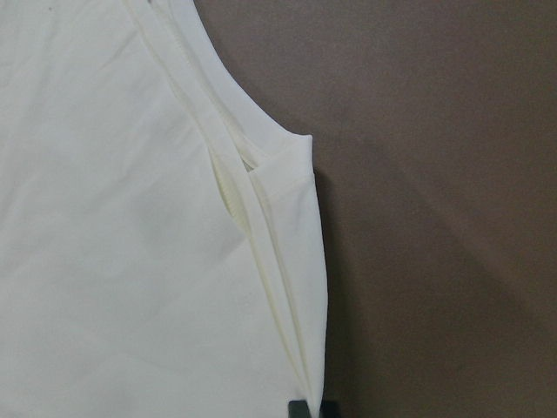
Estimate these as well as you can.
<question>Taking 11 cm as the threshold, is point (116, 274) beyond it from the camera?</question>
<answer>yes</answer>
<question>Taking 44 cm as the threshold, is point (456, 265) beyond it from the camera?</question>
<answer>no</answer>
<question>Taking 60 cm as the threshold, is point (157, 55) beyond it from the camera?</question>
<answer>no</answer>
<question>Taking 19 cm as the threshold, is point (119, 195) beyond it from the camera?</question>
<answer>yes</answer>
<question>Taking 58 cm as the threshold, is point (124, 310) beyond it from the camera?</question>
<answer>no</answer>
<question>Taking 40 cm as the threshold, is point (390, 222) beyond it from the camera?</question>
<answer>no</answer>
